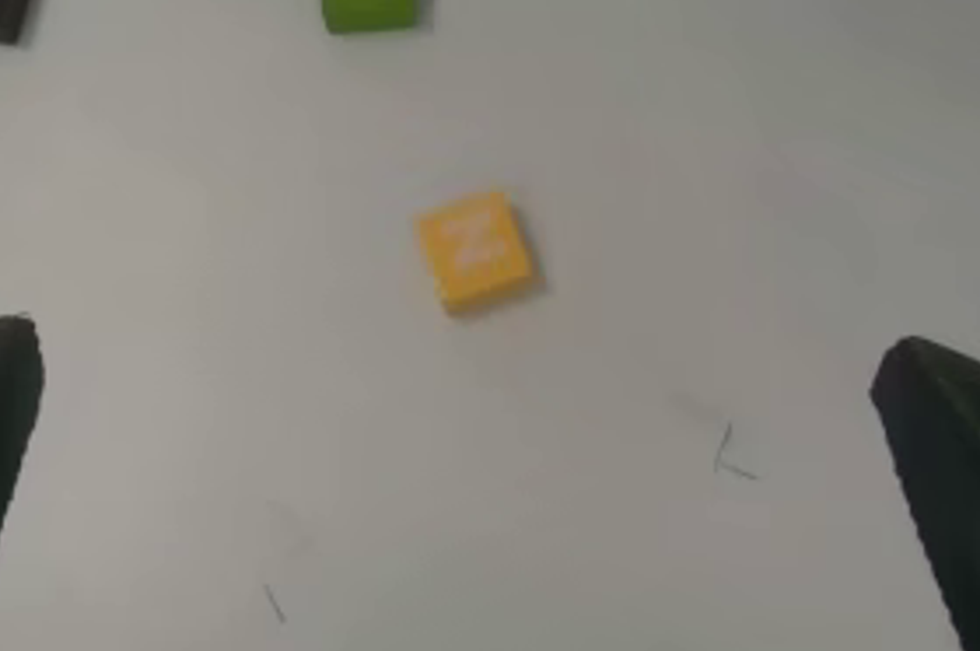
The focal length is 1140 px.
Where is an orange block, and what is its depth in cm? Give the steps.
Pixel: (467, 232)
Opposite edges: (458, 201), (493, 300)
Size in pixels = sqrt((493 - 458)**2 + (300 - 201)**2) = 105 px
Physical size ~ 3.3 cm
Distance from the camera = focal length * physical size / size in pixels = 1140 * 3.3 / 105 = 35.8 cm
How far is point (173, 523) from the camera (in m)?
0.365
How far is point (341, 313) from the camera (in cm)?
36.9
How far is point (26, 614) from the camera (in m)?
0.366
